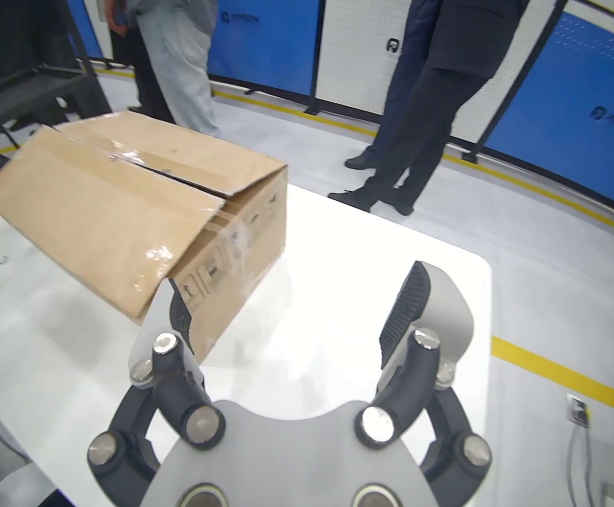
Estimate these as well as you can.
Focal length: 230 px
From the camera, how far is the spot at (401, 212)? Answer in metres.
1.421 metres
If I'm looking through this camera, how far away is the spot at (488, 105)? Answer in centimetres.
169.8 centimetres
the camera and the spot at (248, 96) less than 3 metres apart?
yes
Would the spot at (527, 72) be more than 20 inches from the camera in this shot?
yes
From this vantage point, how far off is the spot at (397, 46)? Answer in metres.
1.653 metres
